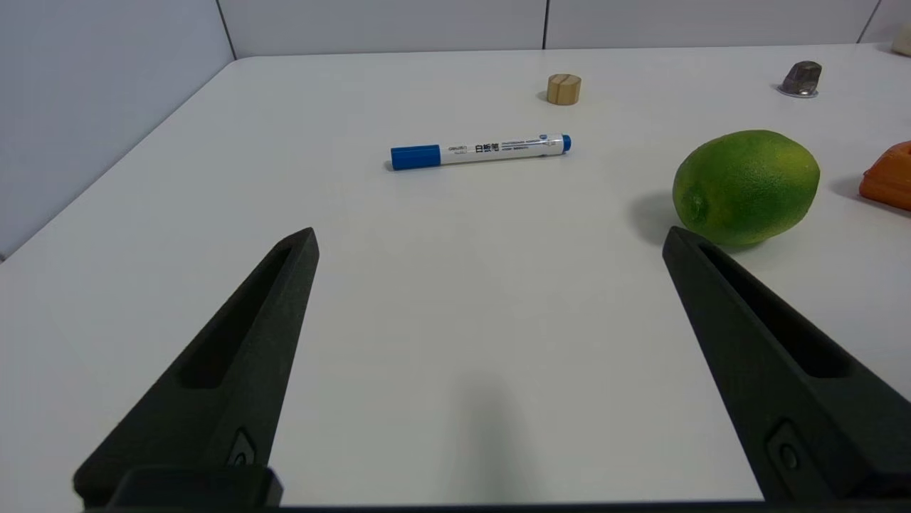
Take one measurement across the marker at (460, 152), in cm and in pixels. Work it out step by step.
Physical size ≈ 14.3 cm
Endpoints: (392, 159), (571, 143)
Size in pixels = √((571 − 392)² + (159 − 143)²) = 180 px
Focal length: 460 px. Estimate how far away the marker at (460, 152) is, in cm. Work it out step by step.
Depth = focal length × physical size ÷ size in pixels = 460 × 14.3 ÷ 180 = 36.5 cm
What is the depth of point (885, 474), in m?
0.063
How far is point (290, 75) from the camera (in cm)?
53.6
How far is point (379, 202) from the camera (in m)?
0.329
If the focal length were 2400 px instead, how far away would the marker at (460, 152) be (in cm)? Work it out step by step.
Depth = focal length × physical size ÷ size in pixels = 2400 × 14.3 ÷ 180 = 190.7 cm
